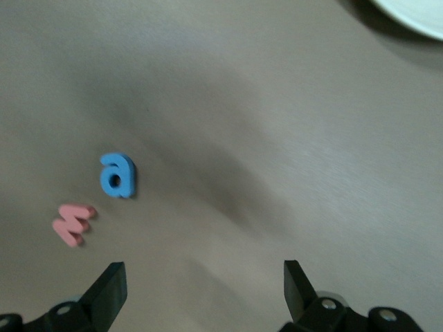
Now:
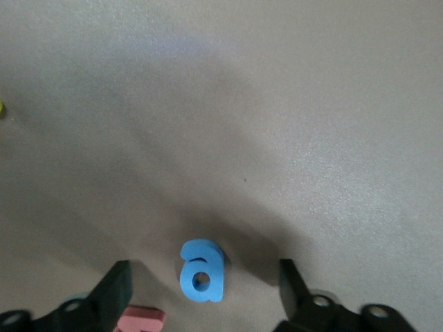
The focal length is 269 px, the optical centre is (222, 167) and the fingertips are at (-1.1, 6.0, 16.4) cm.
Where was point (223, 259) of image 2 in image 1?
[132, 167]
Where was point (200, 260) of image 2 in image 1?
[114, 165]
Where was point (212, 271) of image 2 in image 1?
[122, 174]
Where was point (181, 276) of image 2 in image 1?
[100, 176]
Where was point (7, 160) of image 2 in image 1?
out of view
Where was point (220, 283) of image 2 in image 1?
[128, 183]
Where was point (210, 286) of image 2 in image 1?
[121, 185]
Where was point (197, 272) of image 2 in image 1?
[112, 174]
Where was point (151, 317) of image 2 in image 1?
[82, 207]
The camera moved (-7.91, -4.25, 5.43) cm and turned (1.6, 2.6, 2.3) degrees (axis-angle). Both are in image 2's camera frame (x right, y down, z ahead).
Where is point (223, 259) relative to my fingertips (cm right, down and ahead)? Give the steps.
Same point in image 1: (132, 167)
Lens distortion: small
Corrected for the turn = (132, 167) rotated by (-1.6, -2.6, -2.3) degrees = (118, 178)
Parallax in x = 118 − 223 = -105 px
Pixels from centre = 118 − 222 = -104 px
Depth = (focal length × move right − pixels from centre × move ahead) ÷ parallax = (269 × (-7.91) − (-104) × 5.43) ÷ (-105) = (-2127.79 − (-564.72)) ÷ (-105) = -1563.07 ÷ (-105) = 14.9 cm
Right of the camera = (x − centre x) × depth ÷ focal length = (223 − 222) × 14.9 ÷ 269 = 0.1 cm
Down from the camera = (y − centre y) × depth ÷ focal length = (259 − 167) × 14.9 ÷ 269 = 5.1 cm
From the fingertips = (right, down, depth) − fingertips = (0.1, 5.1, 14.9) − (-1.1, 6.0, 16.4) = (1.2, -0.9, -1.5) cm
Would closing now pinch that exact spot? maybe
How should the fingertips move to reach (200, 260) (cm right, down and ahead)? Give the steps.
Same point in image 1: (114, 165)
Lens distortion: small
Corrected for the turn = (114, 165) rotated by (-1.6, -2.6, -2.3) degrees = (100, 177)
Parallax in x = 100 − 200 = -100 px
Pixels from centre = 100 − 222 = -122 px
Depth = (focal length × move right − pixels from centre × move ahead) ÷ parallax = (269 × (-7.91) − (-122) × 5.43) ÷ (-100) = (-2127.79 − (-662.46)) ÷ (-100) = -1465.33 ÷ (-100) = 14.7 cm
Right of the camera = (x − centre x) × depth ÷ focal length = (200 − 222) × 14.7 ÷ 269 = -1.2 cm
Down from the camera = (y − centre y) × depth ÷ focal length = (260 − 167) × 14.7 ÷ 269 = 5.1 cm
From the fingertips = (right, down, depth) − fingertips = (-1.2, 5.1, 14.7) − (-1.1, 6.0, 16.4) = (-0.1, -0.9, -1.7) cm
Would closing now pinch that exact spot? maybe
